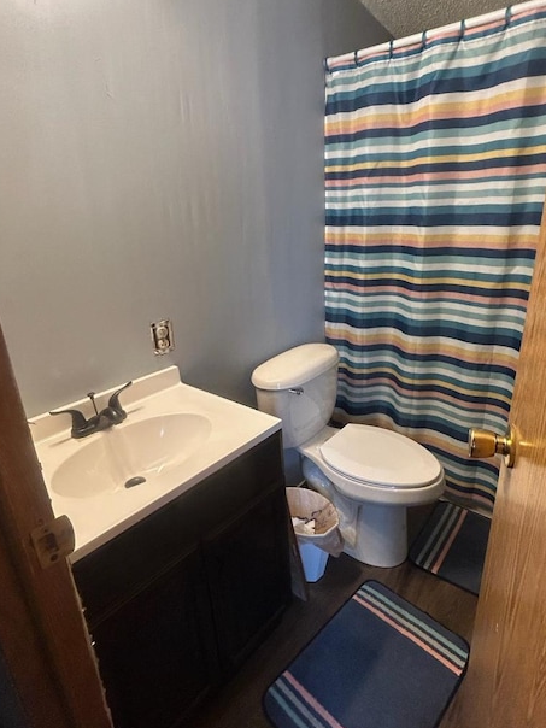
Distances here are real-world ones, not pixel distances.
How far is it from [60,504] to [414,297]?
57.1 inches

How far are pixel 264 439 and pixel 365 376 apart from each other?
981mm

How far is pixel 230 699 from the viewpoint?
1302 mm

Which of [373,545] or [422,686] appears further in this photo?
[373,545]

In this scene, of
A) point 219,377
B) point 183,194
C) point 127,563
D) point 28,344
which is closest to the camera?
point 127,563

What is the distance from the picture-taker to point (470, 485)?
186 cm

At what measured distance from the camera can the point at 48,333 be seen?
3.77 ft

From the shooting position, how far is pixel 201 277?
1.45 meters

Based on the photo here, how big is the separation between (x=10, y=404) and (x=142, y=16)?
1.21 meters

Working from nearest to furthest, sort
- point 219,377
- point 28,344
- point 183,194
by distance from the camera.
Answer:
1. point 28,344
2. point 183,194
3. point 219,377

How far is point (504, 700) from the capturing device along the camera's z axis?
0.64 metres

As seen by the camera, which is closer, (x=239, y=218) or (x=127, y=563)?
(x=127, y=563)

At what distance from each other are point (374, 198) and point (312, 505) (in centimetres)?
130

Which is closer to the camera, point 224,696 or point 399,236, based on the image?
point 224,696

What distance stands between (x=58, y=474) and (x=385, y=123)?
5.45ft

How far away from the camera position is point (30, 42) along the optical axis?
99 cm

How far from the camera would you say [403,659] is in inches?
53.8

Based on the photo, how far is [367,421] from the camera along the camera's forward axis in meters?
2.11

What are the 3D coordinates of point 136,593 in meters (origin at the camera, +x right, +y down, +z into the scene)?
(-0.30, 0.51, 0.97)

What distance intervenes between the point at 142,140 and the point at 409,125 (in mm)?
1016

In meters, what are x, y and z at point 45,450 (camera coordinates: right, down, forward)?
(-0.59, 0.22, 1.14)

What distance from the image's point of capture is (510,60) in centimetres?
131

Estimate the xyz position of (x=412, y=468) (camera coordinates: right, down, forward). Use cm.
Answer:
(51, 38, 153)
